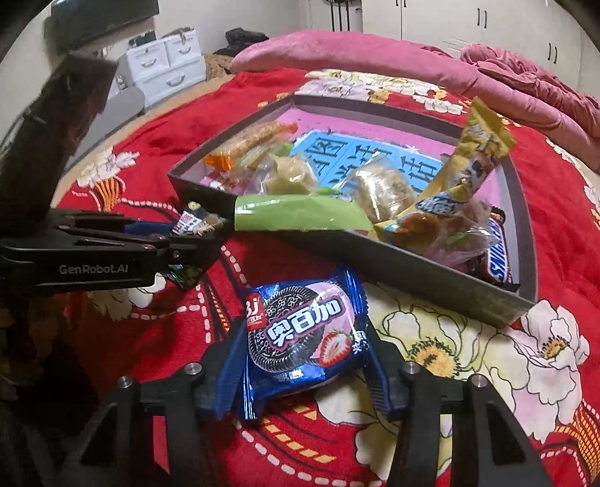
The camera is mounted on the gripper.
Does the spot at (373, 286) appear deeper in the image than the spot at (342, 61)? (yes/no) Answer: No
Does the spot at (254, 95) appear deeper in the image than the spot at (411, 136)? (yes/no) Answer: Yes
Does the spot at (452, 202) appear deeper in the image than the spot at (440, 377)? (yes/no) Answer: Yes
